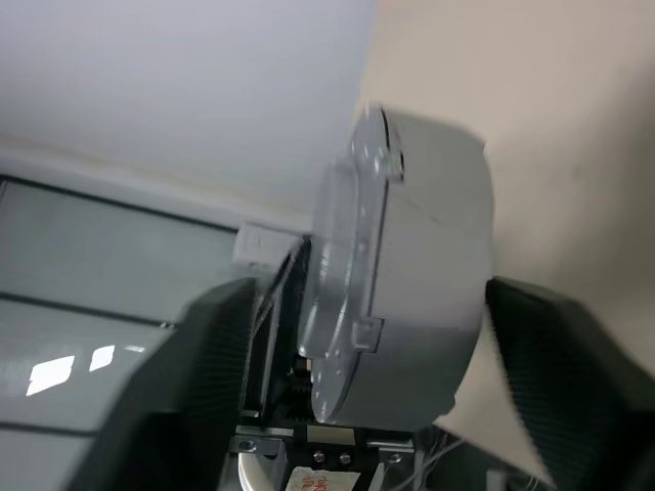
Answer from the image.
### nearer the camera? pixel (212, 321) or the lid at (344, 275)
Answer in a sentence.
Depth-wise, of pixel (212, 321) and the lid at (344, 275), the nearer is pixel (212, 321).

### Which has the larger depth value, pixel (438, 208) or pixel (113, 412)? Answer in a sentence.
Comparing how far pixel (438, 208) and pixel (113, 412) are from the camera, the farther is pixel (438, 208).

### Let me know the depth of pixel (447, 304). Answer in a sentence.
Pixel (447, 304) sits 8.3 cm from the camera.

### Camera distance of pixel (551, 307)? Answer in a sentence.
Along the camera's viewing axis, pixel (551, 307) is 7.5 cm out.

### Give me the depth of pixel (614, 351). Answer in a sentence.
From where the picture was taken, pixel (614, 351) is about 6.7 cm away.

### Is pixel (397, 296) nearer than 4 cm to the camera or not? (Y/N)
N

### From pixel (551, 307), how far is the lid at (344, 275)? Answer in a sentence.
In the real scene, pixel (551, 307) and the lid at (344, 275) are separated by 4.3 cm, point to point.

